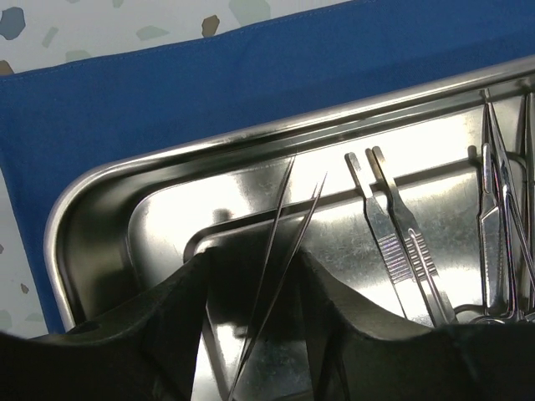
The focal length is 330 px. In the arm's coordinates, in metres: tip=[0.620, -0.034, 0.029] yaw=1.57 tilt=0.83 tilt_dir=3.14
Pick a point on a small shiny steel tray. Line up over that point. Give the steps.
Small shiny steel tray: pixel (132, 219)
Spot straight below the gripper: (255, 254)
Offset right in the image ~ -0.058 m
Offset up in the image ~ 0.017 m
Image right, in the arm's axes = (cos(yaw), sin(yaw)) = (cos(1.57), sin(1.57)) = (0.001, 1.000)
Image up, in the arm's axes = (-sin(yaw), cos(yaw)) = (-1.000, 0.001)
Move = offset right * image right + offset up * image up = -0.058 * (0.001, 1.000) + 0.017 * (-1.000, 0.001) = (-0.017, -0.058) m
Target = tip + move = (0.620, -0.034) + (-0.017, -0.058) = (0.603, -0.092) m
Length of the move = sqrt((-0.017)**2 + (-0.058)**2) = 0.060 m
Already lined up (within 0.02 m)? 0.060 >= 0.02, so no
